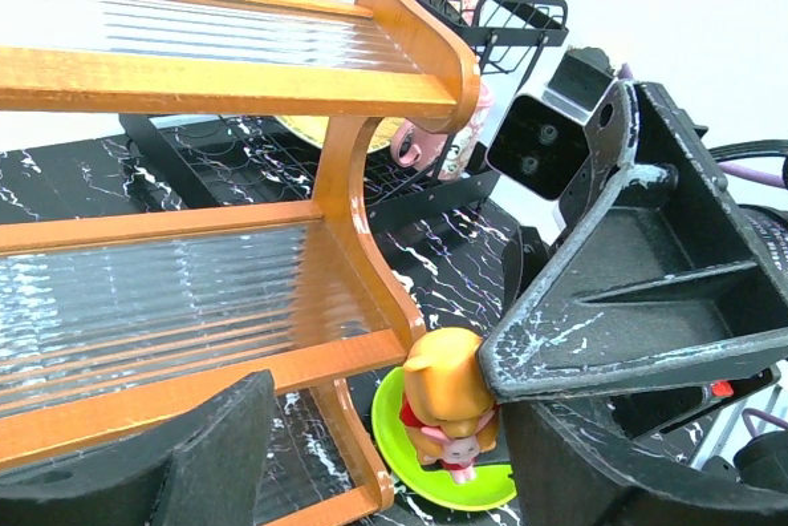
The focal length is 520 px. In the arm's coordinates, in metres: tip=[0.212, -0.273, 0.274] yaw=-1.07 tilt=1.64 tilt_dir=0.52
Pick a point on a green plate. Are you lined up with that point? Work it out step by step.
Green plate: pixel (490, 490)
Spot straight below the gripper: (389, 390)
Offset right in the picture ≈ 0.160 m
Offset up in the picture ≈ 0.113 m (as if seen from straight overhead; perspective puts the point's pixel below the landing spot)
Picture right, in the arm's axes = (cos(yaw), sin(yaw)) = (cos(-1.07), sin(-1.07)) = (0.480, -0.877)
Picture up, in the arm's axes = (-sin(yaw), cos(yaw)) = (0.877, 0.480)
Move = offset right × picture right + offset up × picture up = 0.160 × (0.480, -0.877) + 0.113 × (0.877, 0.480) = (0.176, -0.086) m
New position = tip + move = (0.212, -0.273) + (0.176, -0.086) = (0.388, -0.359) m
Length of the move = √(0.176² + (-0.086)²) = 0.196 m
Lined up (within 0.02 m)? 0.196 ≥ 0.02, so no
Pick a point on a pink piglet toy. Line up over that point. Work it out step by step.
Pink piglet toy: pixel (460, 450)
Spot straight below the gripper: (389, 390)
Offset right in the picture ≈ 0.020 m
Offset up in the picture ≈ -0.018 m
Picture right, in the arm's axes = (cos(yaw), sin(yaw)) = (cos(-1.07), sin(-1.07)) = (0.480, -0.877)
Picture up, in the arm's axes = (-sin(yaw), cos(yaw)) = (0.877, 0.480)
Move = offset right × picture right + offset up × picture up = 0.020 × (0.480, -0.877) + (-0.018) × (0.877, 0.480) = (-0.006, -0.026) m
New position = tip + move = (0.212, -0.273) + (-0.006, -0.026) = (0.206, -0.299) m
Length of the move = √((-0.006)² + (-0.026)²) = 0.027 m
Lined up before moving (within 0.02 m)? 0.027 ≥ 0.02, so no
